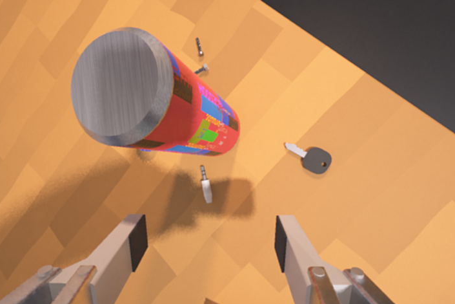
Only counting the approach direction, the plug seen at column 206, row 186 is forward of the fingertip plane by 81 millimetres.
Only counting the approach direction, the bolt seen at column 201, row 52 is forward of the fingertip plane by 122 millimetres.
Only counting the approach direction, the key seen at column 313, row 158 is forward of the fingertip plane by 67 millimetres.
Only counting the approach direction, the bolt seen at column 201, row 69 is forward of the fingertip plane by 119 millimetres.
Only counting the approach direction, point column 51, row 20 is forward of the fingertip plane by 201 millimetres.
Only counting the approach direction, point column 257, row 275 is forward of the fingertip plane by 52 millimetres.
